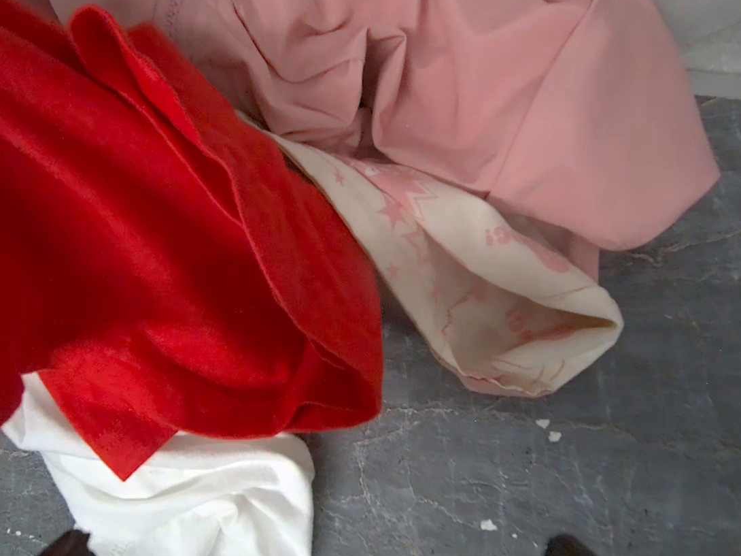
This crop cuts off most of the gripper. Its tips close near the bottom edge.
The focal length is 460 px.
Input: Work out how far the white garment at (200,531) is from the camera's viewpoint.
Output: approximately 9.1 inches
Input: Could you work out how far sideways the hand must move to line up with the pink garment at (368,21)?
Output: right: 1.1 inches
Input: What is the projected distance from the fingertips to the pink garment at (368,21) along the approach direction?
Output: approximately 8.1 inches
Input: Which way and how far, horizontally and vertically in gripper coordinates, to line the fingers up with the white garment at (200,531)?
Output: left: 2.3 inches, then down: 4.6 inches
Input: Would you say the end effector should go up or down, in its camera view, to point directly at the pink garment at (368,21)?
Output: up
